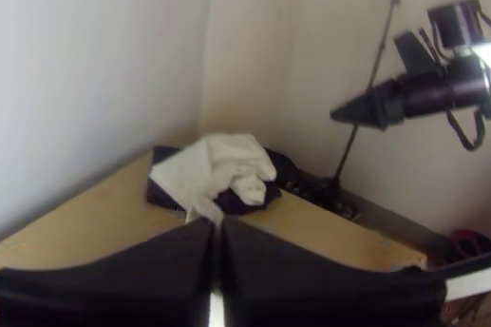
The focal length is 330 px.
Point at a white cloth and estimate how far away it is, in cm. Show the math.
Position in the image: (224, 162)
Opposite edges: (177, 202), (265, 151)
Span in the image = √((265 − 177)² + (202 − 151)²) = 102 px
Real span ≈ 23.1 cm
Distance from the camera = focal length × real span ÷ span in the image = 330 × 23.1 ÷ 102 = 74.7 cm
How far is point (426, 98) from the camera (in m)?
0.330
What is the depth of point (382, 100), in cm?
34.0
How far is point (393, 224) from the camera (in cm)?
193.8
